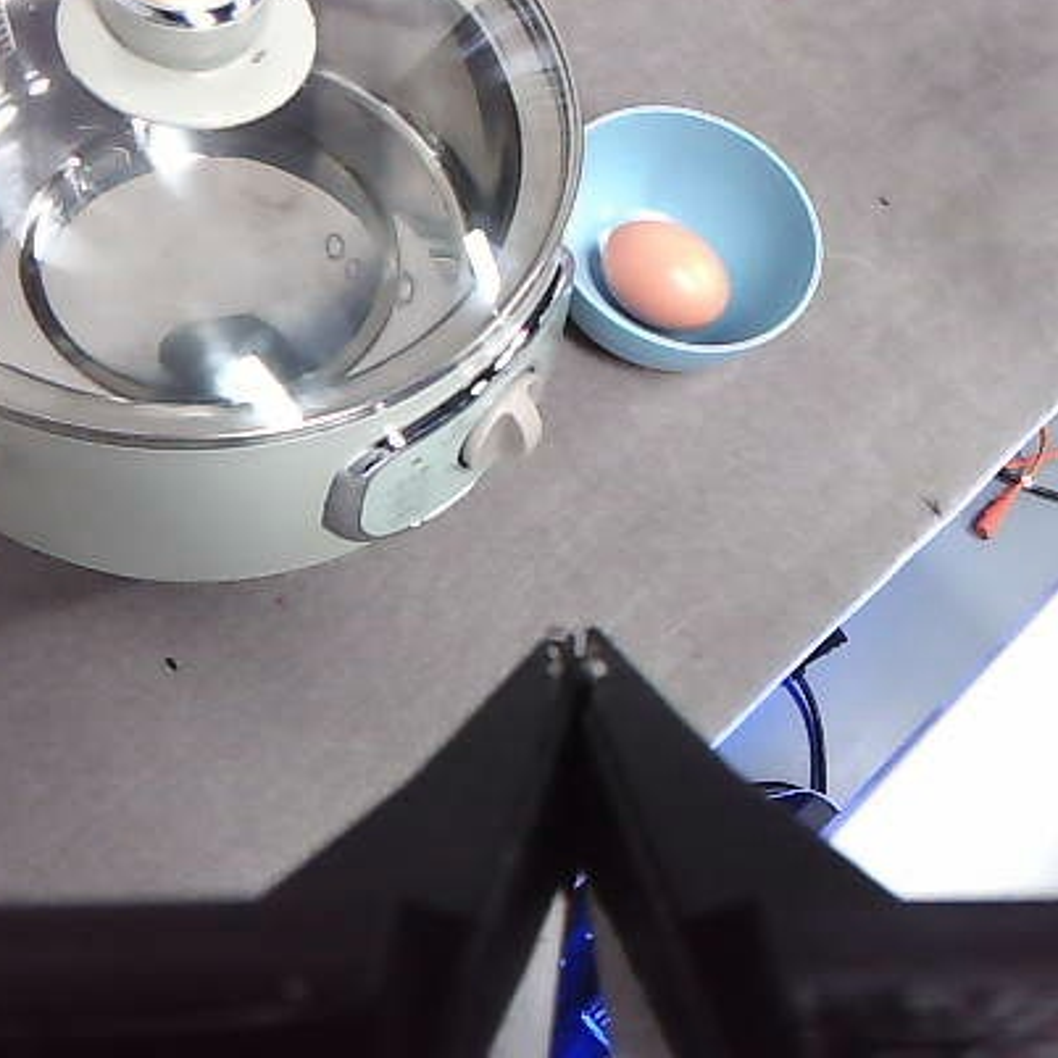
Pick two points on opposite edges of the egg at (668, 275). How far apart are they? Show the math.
Physical size ≈ 5.2 cm
Edge pixels: (604, 275), (727, 275)
Apparent size = 727 - 604 = 123 px
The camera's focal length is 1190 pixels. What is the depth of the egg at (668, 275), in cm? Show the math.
Depth = focal length * physical size / apparent size = 1190 * 5.2 / 123 = 50.3 cm
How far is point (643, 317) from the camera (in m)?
0.497
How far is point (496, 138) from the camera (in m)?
0.425
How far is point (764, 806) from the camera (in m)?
0.091
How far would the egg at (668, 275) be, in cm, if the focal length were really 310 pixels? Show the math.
Depth = focal length * physical size / apparent size = 310 * 5.2 / 123 = 13.1 cm
